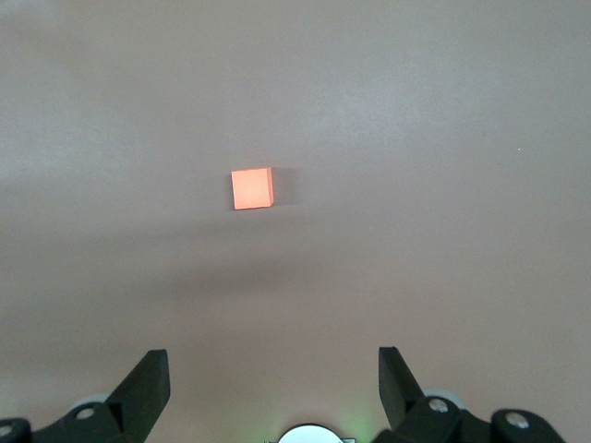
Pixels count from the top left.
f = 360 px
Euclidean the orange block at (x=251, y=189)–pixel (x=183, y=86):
22 cm
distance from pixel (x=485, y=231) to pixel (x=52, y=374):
92 cm
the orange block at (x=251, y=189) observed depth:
61 cm
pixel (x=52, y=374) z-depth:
75 cm
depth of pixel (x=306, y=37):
59 cm
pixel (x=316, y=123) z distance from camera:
62 cm
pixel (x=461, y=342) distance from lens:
68 cm
